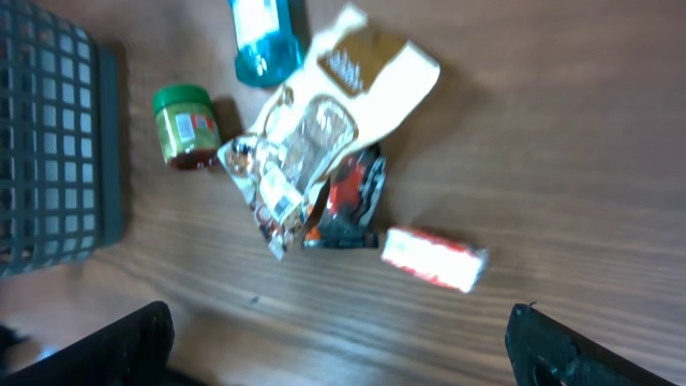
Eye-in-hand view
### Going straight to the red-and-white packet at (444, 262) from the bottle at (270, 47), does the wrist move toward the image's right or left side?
right

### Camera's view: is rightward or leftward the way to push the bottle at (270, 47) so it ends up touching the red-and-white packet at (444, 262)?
rightward

